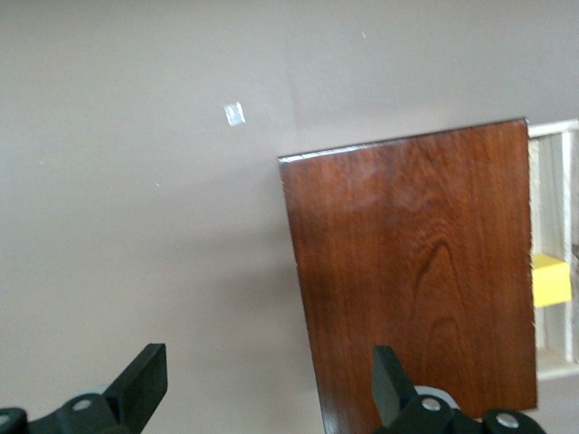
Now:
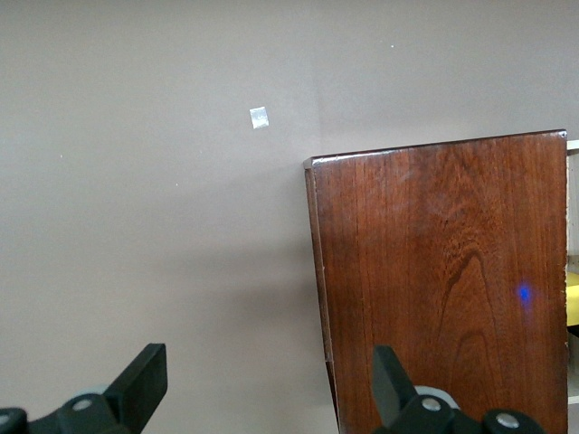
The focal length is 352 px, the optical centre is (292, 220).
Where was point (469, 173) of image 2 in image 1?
[433, 165]
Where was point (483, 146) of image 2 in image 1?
[447, 138]
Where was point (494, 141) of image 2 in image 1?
[457, 133]
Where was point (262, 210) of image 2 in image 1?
[243, 205]
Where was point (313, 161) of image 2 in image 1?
[280, 161]
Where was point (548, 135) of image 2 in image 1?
[510, 124]
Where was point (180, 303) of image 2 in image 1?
[169, 299]
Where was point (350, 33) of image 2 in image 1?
[321, 24]
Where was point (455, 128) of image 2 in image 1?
[430, 115]
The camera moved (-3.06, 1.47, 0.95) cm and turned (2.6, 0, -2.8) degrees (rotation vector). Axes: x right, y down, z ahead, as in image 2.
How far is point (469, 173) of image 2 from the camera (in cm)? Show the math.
Match in image 1: (433, 165)
Lens distortion: small
With the camera's turn undone = (433, 165) rotated by (-2.6, 0, 2.8) degrees = (434, 188)
Disparity in x = 434 - 469 = -35 px
Pixels from centre = 434 - 292 = 142 px
Depth = (focal length * move right - pixels from centre * move ahead) / disparity = (352 * (-3.06) - 142 * 0.95) / (-35) = (-1077.12 - 134.9) / (-35) = -1212.02 / (-35) = 34.6 cm
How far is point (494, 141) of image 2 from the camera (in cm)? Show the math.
Match in image 1: (457, 133)
Lens distortion: small
With the camera's turn undone = (457, 133) rotated by (-2.6, 0, 2.8) degrees = (459, 158)
Disparity in x = 459 - 494 = -35 px
Pixels from centre = 459 - 292 = 167 px
Depth = (focal length * move right - pixels from centre * move ahead) / disparity = (352 * (-3.06) - 167 * 0.95) / (-35) = (-1077.12 - 158.65) / (-35) = -1235.77 / (-35) = 35.3 cm
